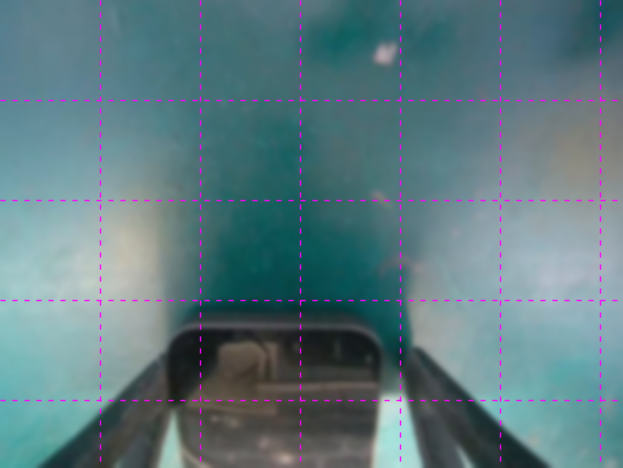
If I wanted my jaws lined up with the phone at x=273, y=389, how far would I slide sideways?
left 0.1 inches
